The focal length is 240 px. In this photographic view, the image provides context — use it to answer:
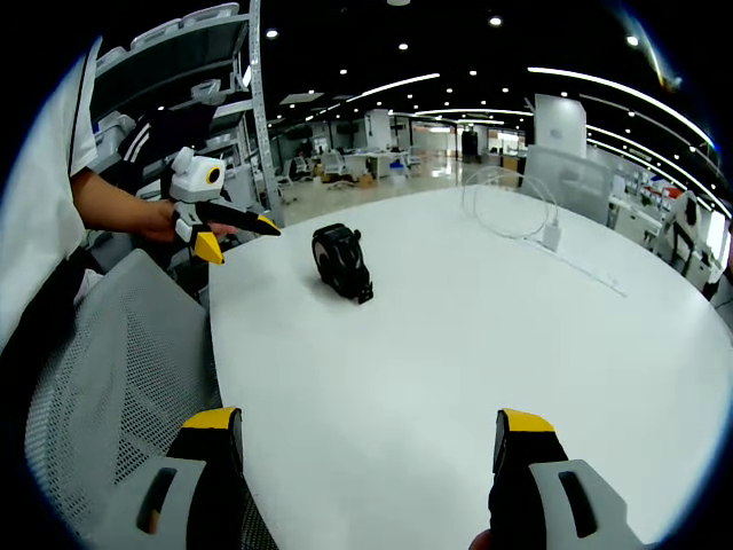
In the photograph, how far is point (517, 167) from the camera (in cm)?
427.6

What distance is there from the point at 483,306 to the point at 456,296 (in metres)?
0.04

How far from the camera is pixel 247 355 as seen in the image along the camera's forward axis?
0.25 metres

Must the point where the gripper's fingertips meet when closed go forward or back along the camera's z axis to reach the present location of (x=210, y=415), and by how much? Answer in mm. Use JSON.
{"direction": "back", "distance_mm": 43}

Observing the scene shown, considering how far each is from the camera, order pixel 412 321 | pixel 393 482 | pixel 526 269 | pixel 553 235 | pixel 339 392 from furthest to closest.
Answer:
pixel 553 235
pixel 526 269
pixel 412 321
pixel 339 392
pixel 393 482

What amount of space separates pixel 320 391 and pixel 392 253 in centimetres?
27.7

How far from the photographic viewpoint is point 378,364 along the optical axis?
8.97 inches

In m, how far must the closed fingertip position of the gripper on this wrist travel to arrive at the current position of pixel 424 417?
0.08

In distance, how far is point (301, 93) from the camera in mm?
3878

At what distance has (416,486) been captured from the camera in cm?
12.7

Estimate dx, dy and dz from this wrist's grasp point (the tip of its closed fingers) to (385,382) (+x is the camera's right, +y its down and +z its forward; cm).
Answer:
(1.0, 2.1, 8.5)

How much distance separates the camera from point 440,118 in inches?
189.69

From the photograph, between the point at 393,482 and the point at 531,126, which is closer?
the point at 393,482

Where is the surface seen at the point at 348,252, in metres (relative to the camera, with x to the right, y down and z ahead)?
(-0.026, -0.047, 0.295)

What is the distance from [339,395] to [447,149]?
6334mm

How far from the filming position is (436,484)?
126 millimetres

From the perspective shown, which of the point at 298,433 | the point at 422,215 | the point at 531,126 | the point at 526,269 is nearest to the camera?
the point at 298,433

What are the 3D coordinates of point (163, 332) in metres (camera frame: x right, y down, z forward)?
(-0.246, 0.050, 0.208)

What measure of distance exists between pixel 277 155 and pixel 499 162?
213.95 inches

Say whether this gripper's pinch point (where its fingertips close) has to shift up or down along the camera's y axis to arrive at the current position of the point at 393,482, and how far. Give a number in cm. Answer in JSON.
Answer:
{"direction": "down", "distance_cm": 7.4}

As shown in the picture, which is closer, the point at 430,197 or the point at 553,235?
the point at 553,235

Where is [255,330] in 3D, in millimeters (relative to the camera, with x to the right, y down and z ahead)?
(-147, 51, 287)

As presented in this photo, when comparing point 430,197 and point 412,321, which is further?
point 430,197

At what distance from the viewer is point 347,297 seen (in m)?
0.32

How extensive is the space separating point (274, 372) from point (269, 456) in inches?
3.69

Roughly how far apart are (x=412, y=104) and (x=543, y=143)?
3316mm

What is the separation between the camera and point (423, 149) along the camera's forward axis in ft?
16.47
